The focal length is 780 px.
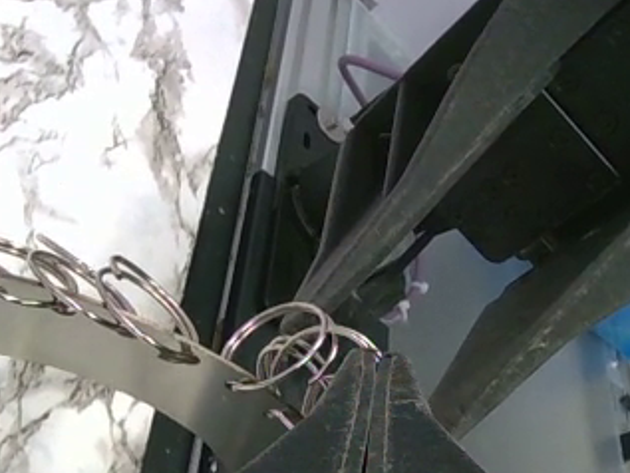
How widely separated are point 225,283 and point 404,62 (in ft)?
1.298

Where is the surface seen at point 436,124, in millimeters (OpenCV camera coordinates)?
(27, -25, 170)

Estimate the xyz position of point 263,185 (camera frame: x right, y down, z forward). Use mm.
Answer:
(-31, -32, 502)

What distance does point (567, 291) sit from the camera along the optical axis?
0.571 ft

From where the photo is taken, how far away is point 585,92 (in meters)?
0.185

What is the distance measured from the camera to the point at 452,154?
169 millimetres

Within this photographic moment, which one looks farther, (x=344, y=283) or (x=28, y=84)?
(x=28, y=84)

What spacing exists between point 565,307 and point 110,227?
0.906 feet

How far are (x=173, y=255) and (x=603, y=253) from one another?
0.286m

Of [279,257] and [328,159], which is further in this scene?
[328,159]

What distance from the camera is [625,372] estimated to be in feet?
2.879

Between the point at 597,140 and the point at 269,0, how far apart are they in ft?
1.549

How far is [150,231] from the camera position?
41.8 centimetres

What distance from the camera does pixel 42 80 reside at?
1.343 feet

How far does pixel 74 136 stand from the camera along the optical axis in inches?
16.10

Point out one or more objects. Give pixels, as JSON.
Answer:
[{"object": "large silvery-grey flat metal keyring", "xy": [70, 360]}]

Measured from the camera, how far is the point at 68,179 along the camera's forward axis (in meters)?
0.393

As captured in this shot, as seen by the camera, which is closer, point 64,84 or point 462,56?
point 462,56
